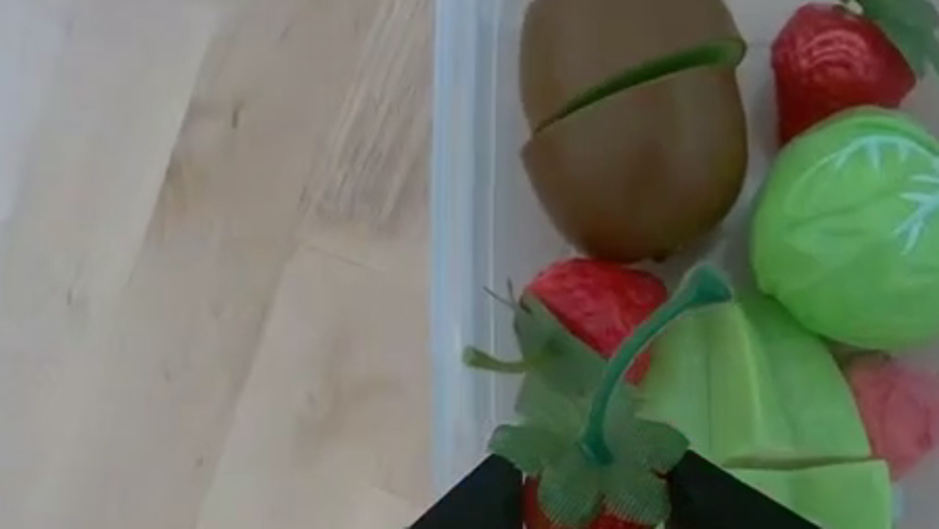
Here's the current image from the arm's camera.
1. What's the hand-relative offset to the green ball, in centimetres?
5.2cm right, 3.4cm up, 2.9cm forward
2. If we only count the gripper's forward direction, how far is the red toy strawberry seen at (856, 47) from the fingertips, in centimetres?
5.9cm
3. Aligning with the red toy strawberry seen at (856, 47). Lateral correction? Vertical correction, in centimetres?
5.6cm right, 7.1cm up
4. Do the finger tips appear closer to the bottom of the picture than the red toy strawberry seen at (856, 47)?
yes
